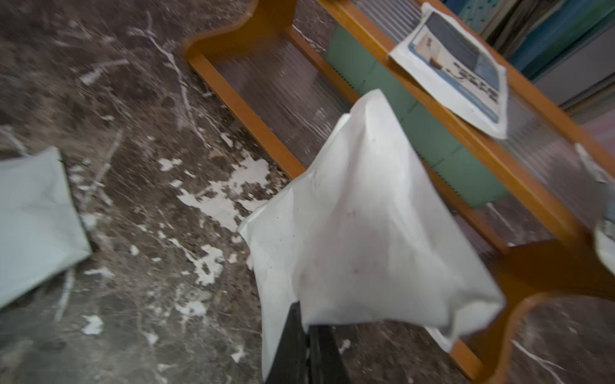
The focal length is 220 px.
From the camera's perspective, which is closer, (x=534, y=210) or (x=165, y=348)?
(x=534, y=210)

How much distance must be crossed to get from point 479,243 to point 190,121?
0.429 m

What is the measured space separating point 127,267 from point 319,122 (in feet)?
0.912

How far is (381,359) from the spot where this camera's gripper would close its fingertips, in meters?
0.190

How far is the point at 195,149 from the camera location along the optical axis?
0.829 feet

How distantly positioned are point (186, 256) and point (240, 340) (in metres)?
0.088

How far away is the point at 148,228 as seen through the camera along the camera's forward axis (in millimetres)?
207

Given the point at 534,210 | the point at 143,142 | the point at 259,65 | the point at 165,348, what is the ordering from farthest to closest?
the point at 259,65, the point at 143,142, the point at 165,348, the point at 534,210

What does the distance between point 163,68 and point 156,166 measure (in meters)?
0.141

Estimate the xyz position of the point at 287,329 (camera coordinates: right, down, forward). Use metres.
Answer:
(-0.006, 0.045, 0.076)

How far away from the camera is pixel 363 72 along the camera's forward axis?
0.328 m

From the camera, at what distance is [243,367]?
0.188 m

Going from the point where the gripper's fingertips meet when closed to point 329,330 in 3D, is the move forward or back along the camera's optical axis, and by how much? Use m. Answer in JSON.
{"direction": "back", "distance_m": 0.019}

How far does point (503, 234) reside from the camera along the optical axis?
1.167 feet

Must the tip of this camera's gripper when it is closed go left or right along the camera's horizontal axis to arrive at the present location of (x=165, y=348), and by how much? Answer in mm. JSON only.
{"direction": "left", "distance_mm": 117}

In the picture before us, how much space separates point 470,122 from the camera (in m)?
0.152

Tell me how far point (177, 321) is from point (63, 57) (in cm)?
30.8

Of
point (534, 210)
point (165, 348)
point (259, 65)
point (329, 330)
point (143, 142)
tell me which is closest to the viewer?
point (329, 330)

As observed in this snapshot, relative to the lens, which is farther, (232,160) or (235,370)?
(232,160)

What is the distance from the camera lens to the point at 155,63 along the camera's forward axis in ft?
0.930

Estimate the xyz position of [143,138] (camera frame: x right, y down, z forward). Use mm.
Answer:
(-181, -56, 240)

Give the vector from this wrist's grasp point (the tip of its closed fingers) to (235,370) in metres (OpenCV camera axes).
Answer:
(-0.061, 0.093, 0.091)

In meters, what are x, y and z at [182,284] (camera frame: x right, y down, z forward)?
(-0.113, 0.079, 0.198)

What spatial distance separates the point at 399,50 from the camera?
14.7 cm

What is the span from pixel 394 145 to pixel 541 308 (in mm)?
433

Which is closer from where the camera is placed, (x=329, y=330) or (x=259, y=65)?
(x=329, y=330)

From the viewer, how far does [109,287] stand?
0.597ft
